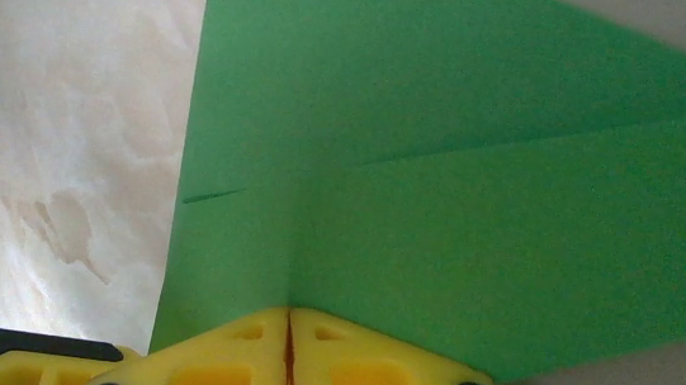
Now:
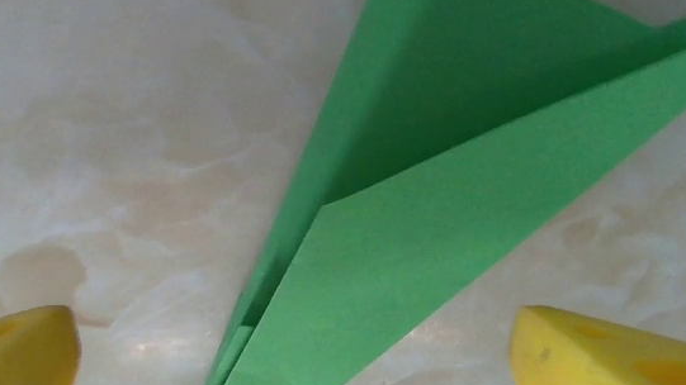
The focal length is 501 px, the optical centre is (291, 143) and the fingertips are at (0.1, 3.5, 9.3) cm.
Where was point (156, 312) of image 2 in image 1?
[132, 289]
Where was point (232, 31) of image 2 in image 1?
[158, 1]
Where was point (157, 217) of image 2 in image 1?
[124, 199]
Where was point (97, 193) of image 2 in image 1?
[89, 160]
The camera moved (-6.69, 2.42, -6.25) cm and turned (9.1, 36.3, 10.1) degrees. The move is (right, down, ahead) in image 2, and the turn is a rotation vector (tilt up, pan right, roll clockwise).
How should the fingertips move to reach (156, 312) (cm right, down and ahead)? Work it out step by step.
Same point in image 1: (132, 289)
Lens distortion: small
With the camera's turn undone = (132, 289) rotated by (-9.1, -36.3, -10.1) degrees = (-371, 595)
Shift in x = -371 - 156 = -527 px
Pixels from centre = -371 - 291 = -662 px
Depth = (focal length * move right - pixels from centre * move ahead) / shift = (501 * (-6.69) - (-662) * (-6.25)) / (-527) = (-3351.69 - 4137.5) / (-527) = -7489.19 / (-527) = 14.2 cm
Right of the camera = (x - centre x) * depth / focal length = (156 - 291) * 14.2 / 501 = -3.8 cm
Down from the camera = (y - centre y) * depth / focal length = (312 - 143) * 14.2 / 501 = 4.8 cm
From the fingertips = (right, down, depth) - fingertips = (-3.8, 4.8, 14.2) - (0.1, 3.5, 9.3) = (-3.9, 1.3, 4.9) cm
If I closed now, would that point be between the fingertips? no
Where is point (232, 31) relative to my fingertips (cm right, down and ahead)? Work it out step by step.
Same point in image 1: (158, 1)
Lens distortion: small
With the camera's turn undone = (158, 1) rotated by (-9.1, -36.3, -10.1) degrees = (-347, 109)
Shift in x = -347 - 232 = -579 px
Pixels from centre = -347 - 291 = -638 px
Depth = (focal length * move right - pixels from centre * move ahead) / shift = (501 * (-6.69) - (-638) * (-6.25)) / (-579) = (-3351.69 - 3987.5) / (-579) = -7339.19 / (-579) = 12.7 cm
Right of the camera = (x - centre x) * depth / focal length = (232 - 291) * 12.7 / 501 = -1.5 cm
Down from the camera = (y - centre y) * depth / focal length = (31 - 143) * 12.7 / 501 = -2.8 cm
From the fingertips = (right, down, depth) - fingertips = (-1.5, -2.8, 12.7) - (0.1, 3.5, 9.3) = (-1.6, -6.3, 3.4) cm
If I closed now, would that point be between the fingertips? no
